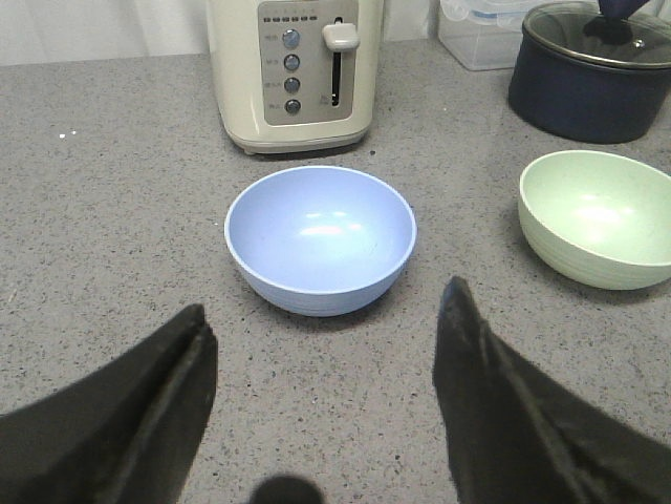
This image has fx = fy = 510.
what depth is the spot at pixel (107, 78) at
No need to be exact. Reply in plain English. Looking through the camera, the spot at pixel (107, 78) is about 0.62 meters away.
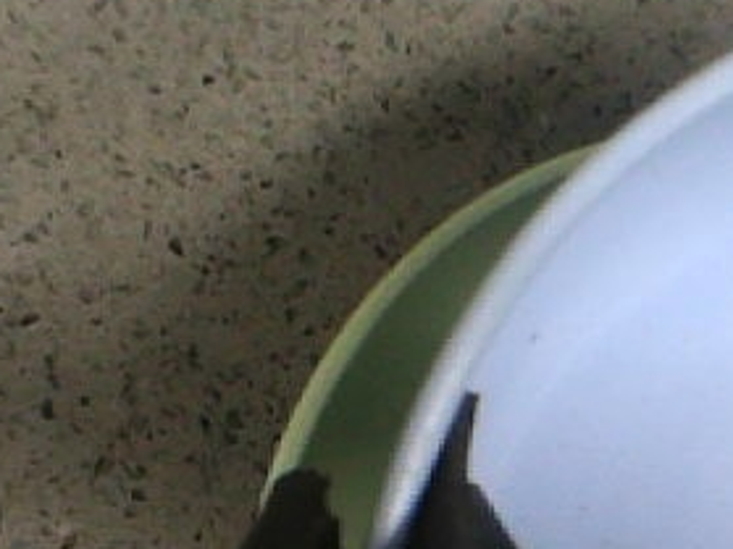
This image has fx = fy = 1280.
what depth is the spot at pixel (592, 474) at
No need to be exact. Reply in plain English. Looking through the camera, the spot at pixel (592, 474) is about 0.16 meters away.
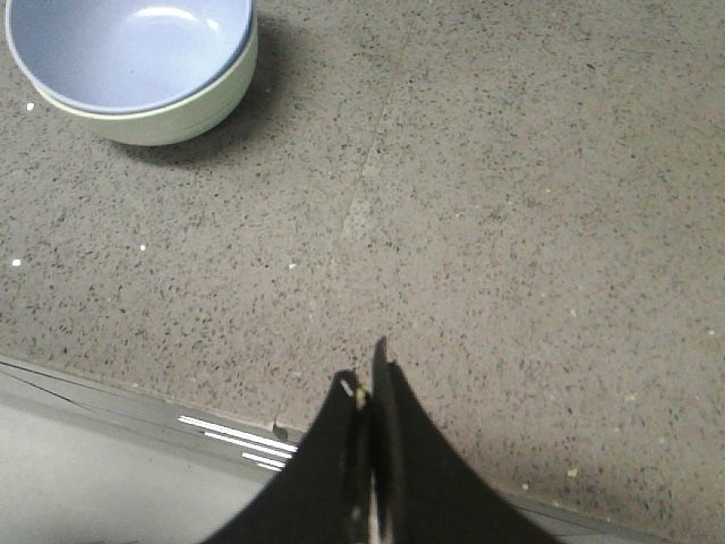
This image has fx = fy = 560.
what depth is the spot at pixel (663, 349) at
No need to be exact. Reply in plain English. Looking through the camera, the spot at pixel (663, 349) is about 0.28 meters away.
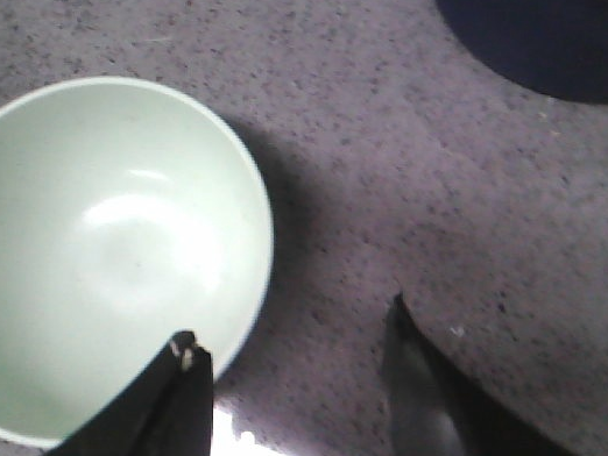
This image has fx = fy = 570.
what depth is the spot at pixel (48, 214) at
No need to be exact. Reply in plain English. Looking through the camera, the spot at pixel (48, 214) is about 0.24 meters away.
